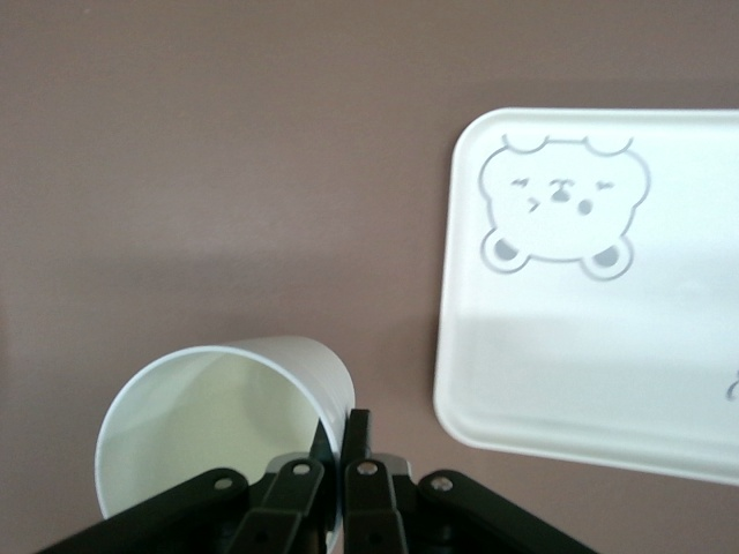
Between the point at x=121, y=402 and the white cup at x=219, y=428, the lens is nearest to the point at x=121, y=402.
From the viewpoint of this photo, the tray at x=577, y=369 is 29.2 cm away.
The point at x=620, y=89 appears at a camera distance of 27.7 cm.
